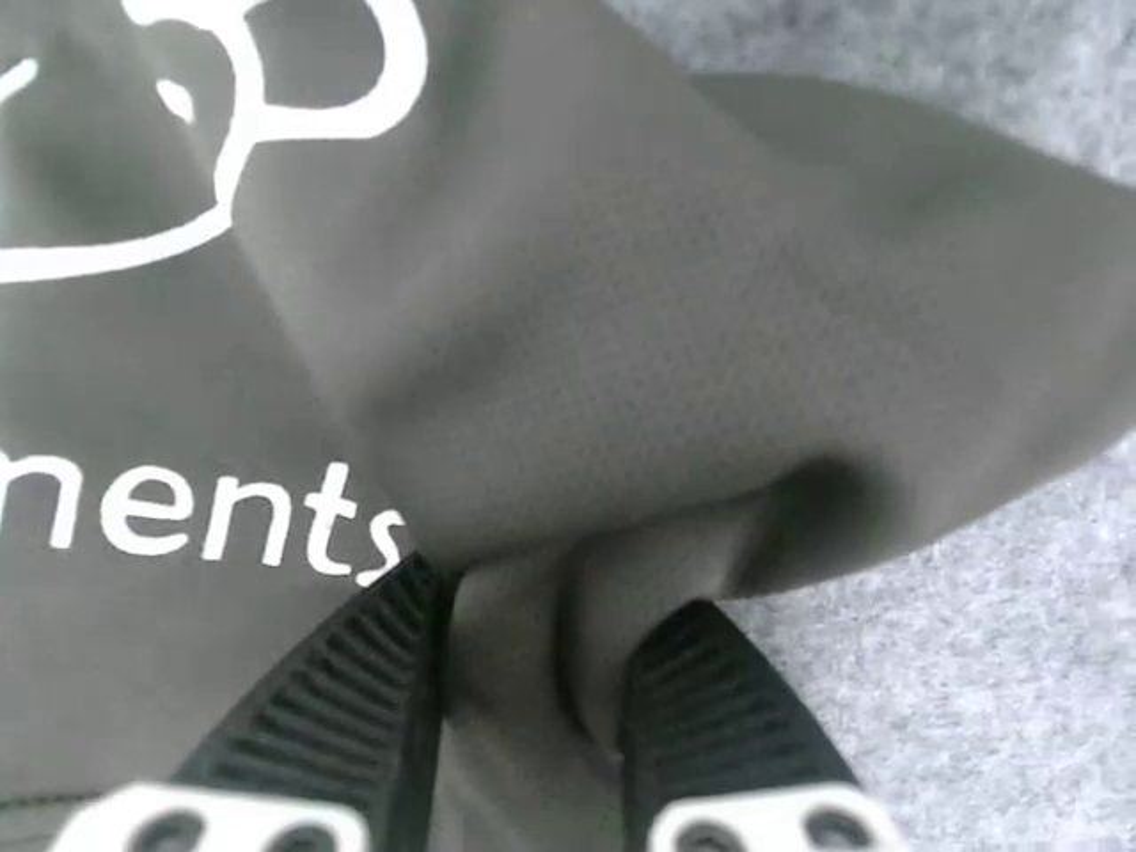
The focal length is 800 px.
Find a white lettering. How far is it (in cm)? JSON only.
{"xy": [119, 506], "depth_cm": 11.9}
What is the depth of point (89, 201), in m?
0.108
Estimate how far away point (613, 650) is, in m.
0.111
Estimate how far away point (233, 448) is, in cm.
11.9
